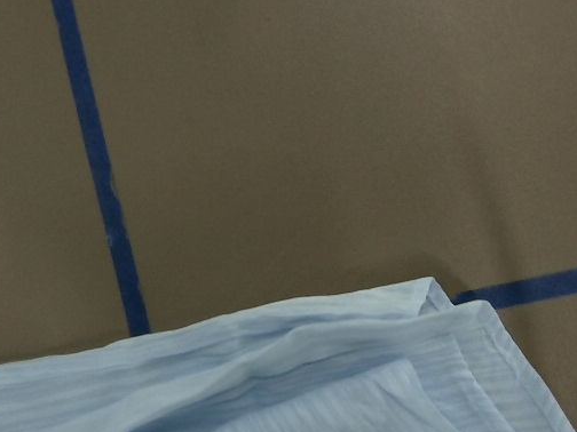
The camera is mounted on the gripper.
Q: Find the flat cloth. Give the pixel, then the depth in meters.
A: (253, 400), 0.22 m
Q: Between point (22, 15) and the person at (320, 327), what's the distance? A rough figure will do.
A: This photo doesn't show any person.
